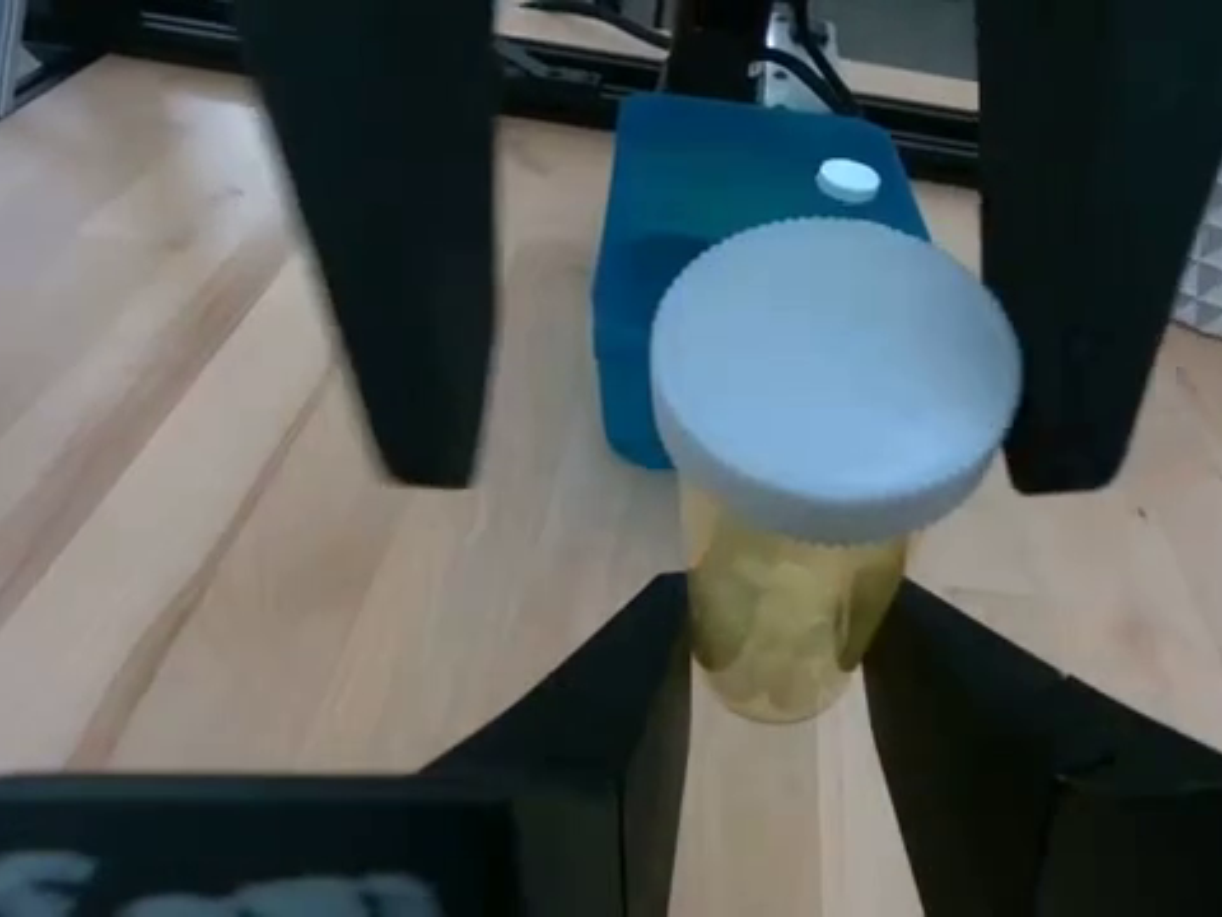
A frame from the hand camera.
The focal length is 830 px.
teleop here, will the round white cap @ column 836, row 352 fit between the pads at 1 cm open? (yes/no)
no
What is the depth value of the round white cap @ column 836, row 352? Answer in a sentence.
The round white cap @ column 836, row 352 sits 5.8 cm from the camera.
